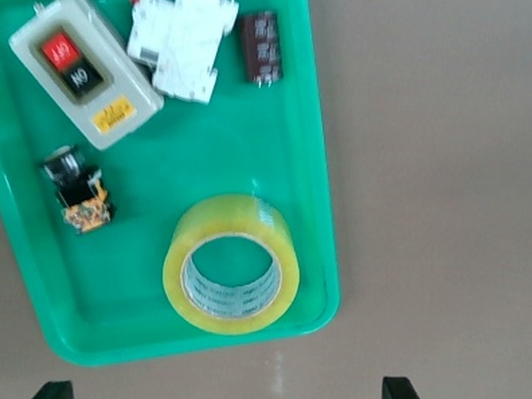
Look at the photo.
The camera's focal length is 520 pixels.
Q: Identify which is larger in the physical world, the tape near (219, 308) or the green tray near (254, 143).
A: the green tray
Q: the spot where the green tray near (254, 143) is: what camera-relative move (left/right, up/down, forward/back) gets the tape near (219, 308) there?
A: right by 3.0 centimetres, then up by 14.0 centimetres, then back by 1.4 centimetres
